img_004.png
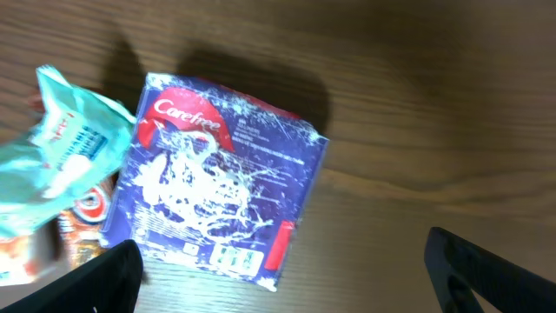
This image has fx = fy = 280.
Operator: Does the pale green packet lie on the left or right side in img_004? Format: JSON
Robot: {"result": "left"}
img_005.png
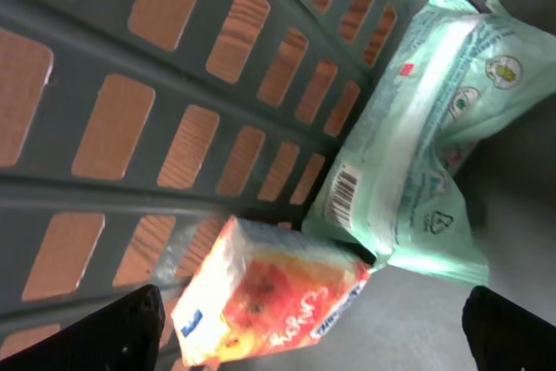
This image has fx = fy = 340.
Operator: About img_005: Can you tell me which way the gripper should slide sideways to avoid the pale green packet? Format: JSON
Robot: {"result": "left"}
